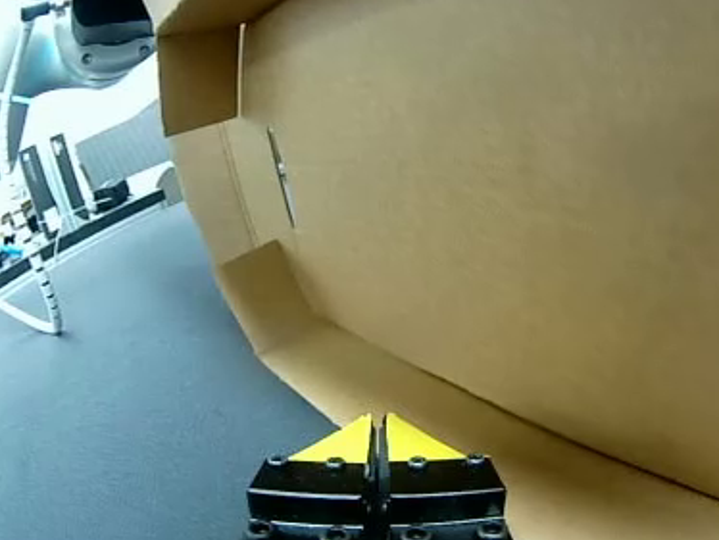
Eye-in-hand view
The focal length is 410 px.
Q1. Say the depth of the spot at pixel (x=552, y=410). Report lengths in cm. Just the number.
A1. 9.6

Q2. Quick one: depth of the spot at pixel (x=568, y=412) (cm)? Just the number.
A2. 9.3

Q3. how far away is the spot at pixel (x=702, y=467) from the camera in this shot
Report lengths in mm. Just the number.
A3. 59

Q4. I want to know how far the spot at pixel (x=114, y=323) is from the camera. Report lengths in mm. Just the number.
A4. 247

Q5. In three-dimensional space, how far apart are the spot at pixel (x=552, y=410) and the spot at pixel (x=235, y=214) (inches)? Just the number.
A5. 6.9

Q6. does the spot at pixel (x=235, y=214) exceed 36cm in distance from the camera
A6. nope

